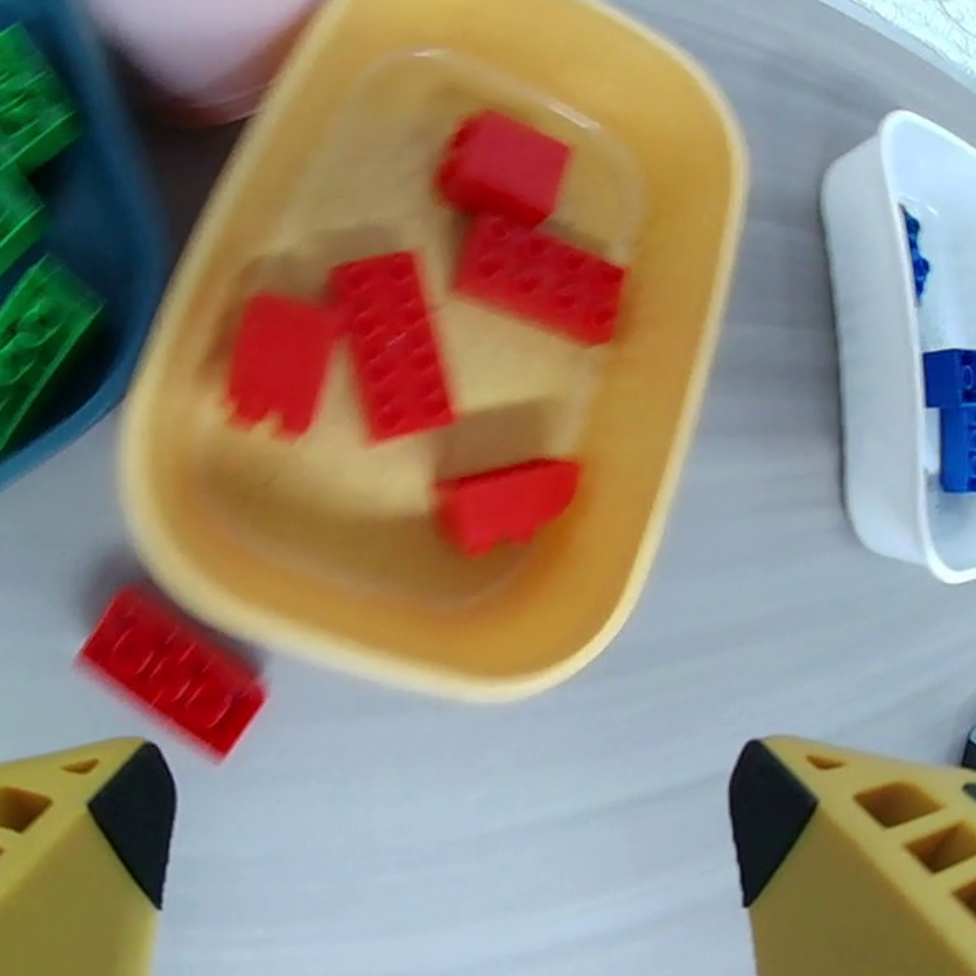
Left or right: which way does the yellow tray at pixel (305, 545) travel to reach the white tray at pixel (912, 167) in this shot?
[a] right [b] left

a

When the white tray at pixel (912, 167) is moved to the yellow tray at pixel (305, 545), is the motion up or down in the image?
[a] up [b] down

b

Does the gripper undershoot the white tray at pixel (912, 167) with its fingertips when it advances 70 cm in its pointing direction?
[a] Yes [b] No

b

